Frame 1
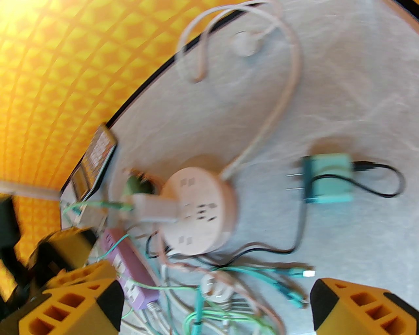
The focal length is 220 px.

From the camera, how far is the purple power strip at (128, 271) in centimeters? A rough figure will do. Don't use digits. Thirty centimetres.
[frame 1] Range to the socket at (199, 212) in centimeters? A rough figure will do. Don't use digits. Twenty-three centimetres.
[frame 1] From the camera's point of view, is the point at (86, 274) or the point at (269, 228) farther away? The point at (269, 228).
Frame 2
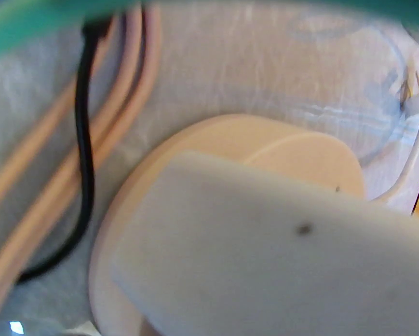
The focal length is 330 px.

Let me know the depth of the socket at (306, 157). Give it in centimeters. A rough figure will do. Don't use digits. Nine centimetres.
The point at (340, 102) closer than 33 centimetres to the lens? Yes.
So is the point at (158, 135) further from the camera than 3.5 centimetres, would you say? Yes.
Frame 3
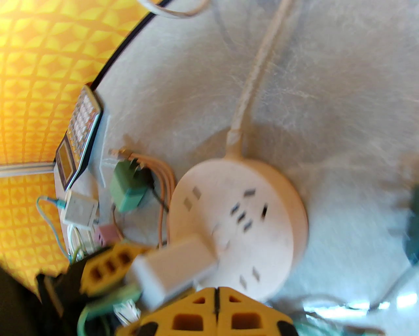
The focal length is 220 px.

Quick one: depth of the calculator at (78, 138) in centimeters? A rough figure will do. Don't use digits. Thirty-four centimetres.
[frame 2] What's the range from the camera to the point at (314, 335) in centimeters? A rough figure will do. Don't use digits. Four centimetres.
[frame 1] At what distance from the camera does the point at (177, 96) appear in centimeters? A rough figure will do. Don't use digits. Thirty-three centimetres.
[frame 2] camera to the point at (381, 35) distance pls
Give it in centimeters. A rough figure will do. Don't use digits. Seventeen centimetres.
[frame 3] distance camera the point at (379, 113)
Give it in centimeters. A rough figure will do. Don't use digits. Ten centimetres.
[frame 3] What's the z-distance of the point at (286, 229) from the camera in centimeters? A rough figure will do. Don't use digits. Eleven centimetres.
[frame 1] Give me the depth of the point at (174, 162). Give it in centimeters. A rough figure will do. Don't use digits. Thirty-one centimetres.
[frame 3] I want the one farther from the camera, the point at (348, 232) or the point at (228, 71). The point at (228, 71).
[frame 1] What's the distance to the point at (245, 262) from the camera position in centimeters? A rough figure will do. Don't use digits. Twenty-two centimetres.
